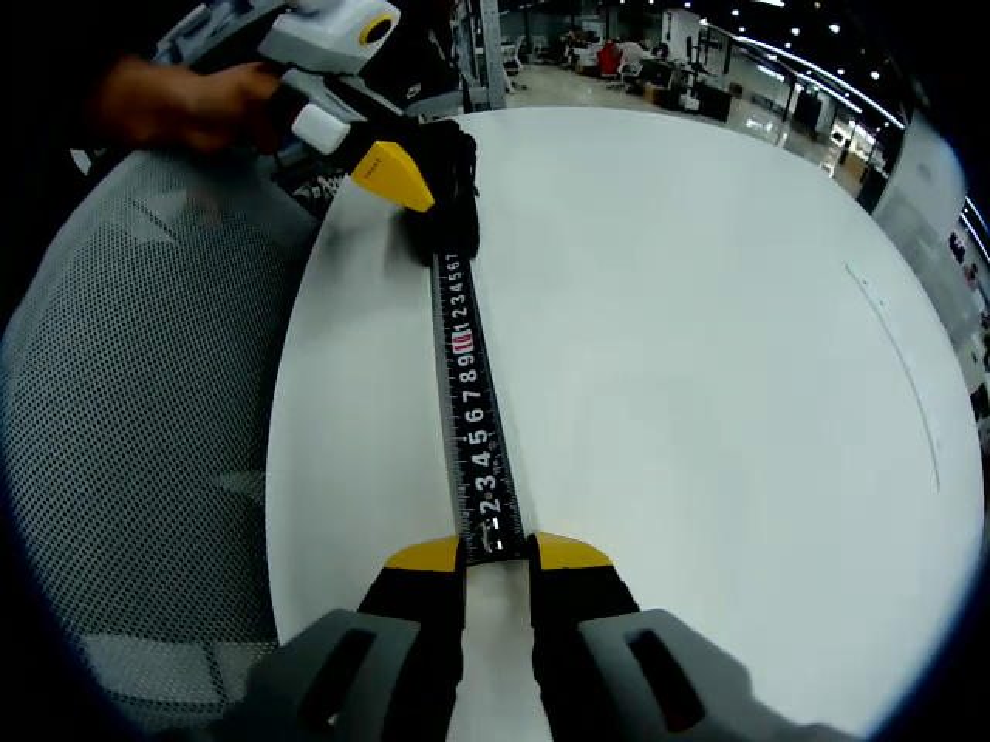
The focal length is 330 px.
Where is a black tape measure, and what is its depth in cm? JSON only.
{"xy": [492, 534], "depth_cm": 11.2}
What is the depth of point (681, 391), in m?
0.150
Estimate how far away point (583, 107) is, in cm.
40.1
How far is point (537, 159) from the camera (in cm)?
28.1
